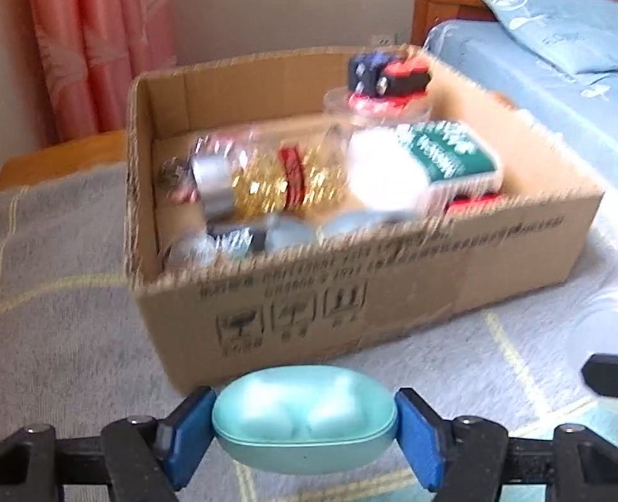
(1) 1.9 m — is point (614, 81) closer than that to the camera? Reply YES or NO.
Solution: YES
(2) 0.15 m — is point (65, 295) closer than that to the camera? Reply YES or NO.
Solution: NO
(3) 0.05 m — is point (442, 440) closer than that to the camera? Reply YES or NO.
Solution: NO
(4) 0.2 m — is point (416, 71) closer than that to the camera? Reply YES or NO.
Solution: NO
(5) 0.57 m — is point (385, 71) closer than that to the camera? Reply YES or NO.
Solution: YES
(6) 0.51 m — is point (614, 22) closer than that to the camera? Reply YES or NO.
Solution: NO
